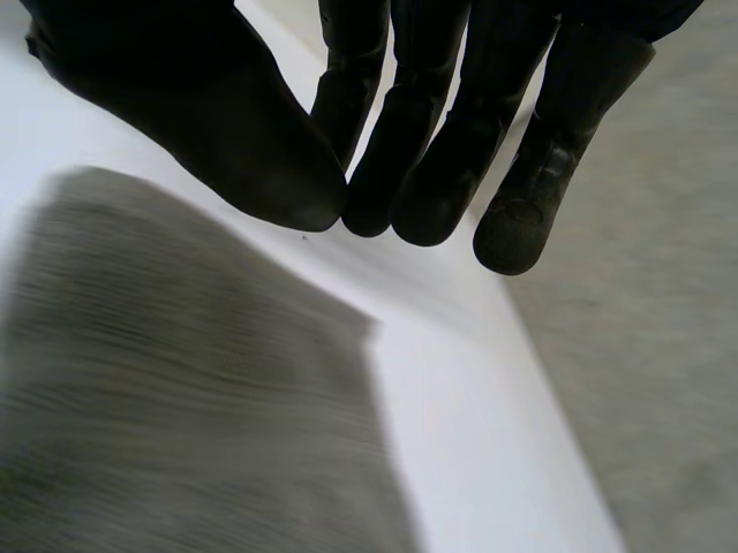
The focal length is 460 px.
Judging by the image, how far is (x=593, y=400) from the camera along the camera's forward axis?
1.902ft

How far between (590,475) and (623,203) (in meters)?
0.368

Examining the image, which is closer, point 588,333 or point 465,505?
point 465,505

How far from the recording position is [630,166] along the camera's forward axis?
0.648m

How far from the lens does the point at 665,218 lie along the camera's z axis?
59.4cm

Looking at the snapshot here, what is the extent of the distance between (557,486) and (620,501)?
14.0 cm

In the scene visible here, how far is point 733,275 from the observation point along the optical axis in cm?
52.5

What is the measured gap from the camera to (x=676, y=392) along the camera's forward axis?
1.723 ft

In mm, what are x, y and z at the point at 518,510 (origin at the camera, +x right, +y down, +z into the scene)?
(120, 187, 354)

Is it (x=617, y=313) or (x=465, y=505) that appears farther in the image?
(x=617, y=313)

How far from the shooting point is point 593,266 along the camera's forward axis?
25.02 inches

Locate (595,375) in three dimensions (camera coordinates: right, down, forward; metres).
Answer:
(0.300, 0.133, 0.587)

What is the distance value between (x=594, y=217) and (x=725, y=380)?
265mm

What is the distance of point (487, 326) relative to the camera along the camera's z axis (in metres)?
0.551

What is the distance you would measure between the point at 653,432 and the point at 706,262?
0.710ft

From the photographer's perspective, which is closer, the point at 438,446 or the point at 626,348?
the point at 438,446

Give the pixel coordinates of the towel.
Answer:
(174,381)

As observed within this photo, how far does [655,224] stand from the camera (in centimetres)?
60.0
